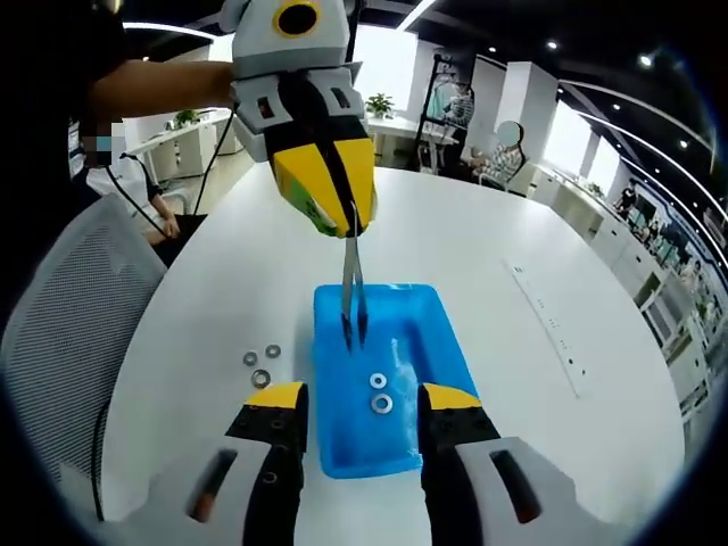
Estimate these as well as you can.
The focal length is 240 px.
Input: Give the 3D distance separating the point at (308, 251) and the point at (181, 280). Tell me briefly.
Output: Estimated: 198 millimetres.
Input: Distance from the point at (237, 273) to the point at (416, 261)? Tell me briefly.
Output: I get 263 millimetres.
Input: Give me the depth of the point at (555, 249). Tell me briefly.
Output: The camera is 499 millimetres from the point at (555, 249).
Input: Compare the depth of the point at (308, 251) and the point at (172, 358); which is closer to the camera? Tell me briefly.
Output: The point at (172, 358) is closer to the camera.
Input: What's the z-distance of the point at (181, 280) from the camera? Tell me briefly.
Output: About 268 millimetres from the camera.
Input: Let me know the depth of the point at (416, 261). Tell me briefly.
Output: About 363 millimetres.
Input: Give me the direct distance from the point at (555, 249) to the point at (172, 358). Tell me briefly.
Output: Straight line: 805 millimetres.
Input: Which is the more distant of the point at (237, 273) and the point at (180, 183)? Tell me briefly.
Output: Probably the point at (180, 183).
